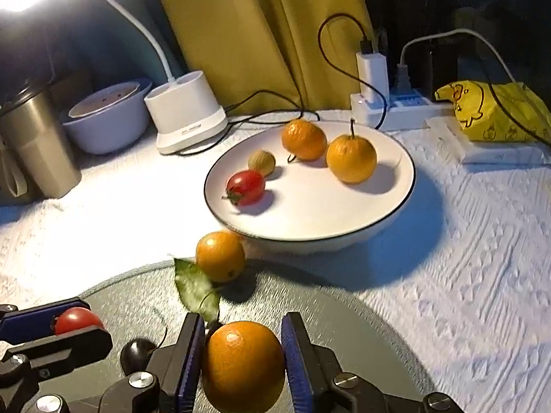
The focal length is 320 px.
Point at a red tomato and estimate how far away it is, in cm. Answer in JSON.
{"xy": [245, 186], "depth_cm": 25.6}
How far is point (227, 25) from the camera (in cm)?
33.3
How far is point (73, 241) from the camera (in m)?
0.304
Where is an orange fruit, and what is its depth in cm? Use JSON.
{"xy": [242, 366], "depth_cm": 9.7}
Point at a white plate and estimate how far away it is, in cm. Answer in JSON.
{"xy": [307, 212], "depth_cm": 24.6}
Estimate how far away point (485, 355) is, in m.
0.130
